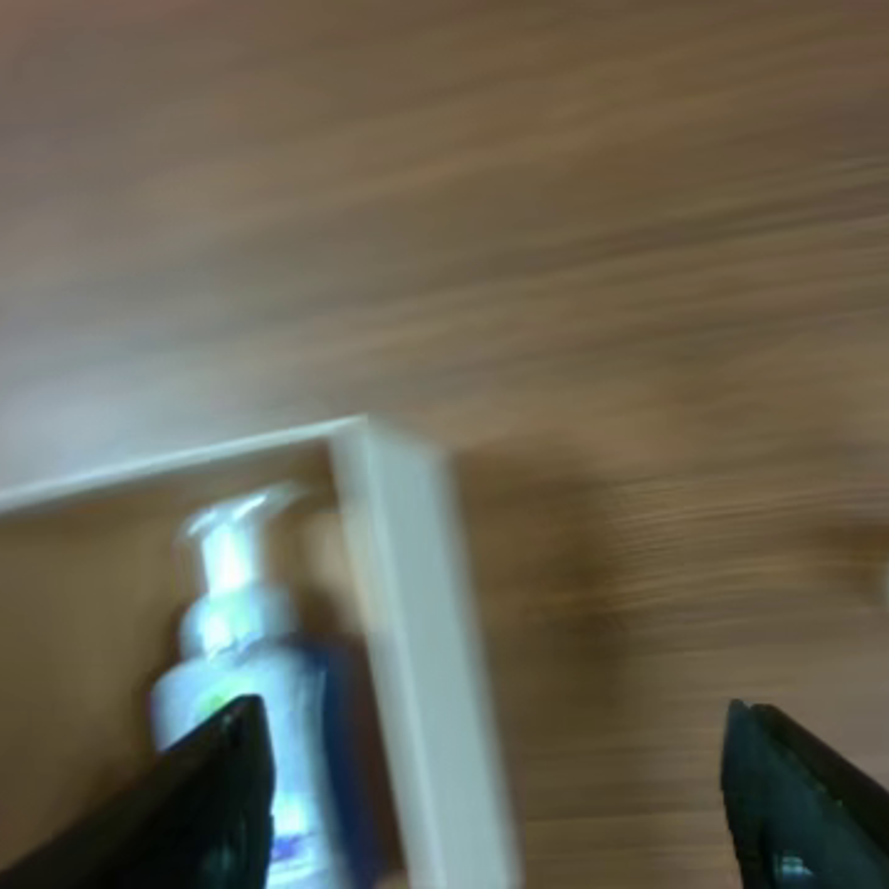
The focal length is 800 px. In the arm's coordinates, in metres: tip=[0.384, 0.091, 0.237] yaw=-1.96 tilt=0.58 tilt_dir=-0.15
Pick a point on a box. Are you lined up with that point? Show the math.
Box: pixel (35, 579)
Spot straight below the gripper: (612, 603)
Gap right in the image ≈ -0.243 m
Gap up in the image ≈ 0.008 m
Image right, in the arm's axes = (cos(yaw), sin(yaw)) = (cos(-1.96), sin(-1.96)) = (-0.379, -0.925)
Image up, in the arm's axes = (-sin(yaw), cos(yaw)) = (0.925, -0.379)
Move = gap right * image right + gap up * image up = -0.243 * (-0.379, -0.925) + 0.008 * (0.925, -0.379) = (0.099, 0.222) m
New position = tip + move = (0.384, 0.091) + (0.099, 0.222) = (0.483, 0.313) m
Distance to move = sqrt(0.099^2 + 0.222^2) = 0.243 m
Lined up (within 0.02 m)? 0.243 >= 0.02, so no
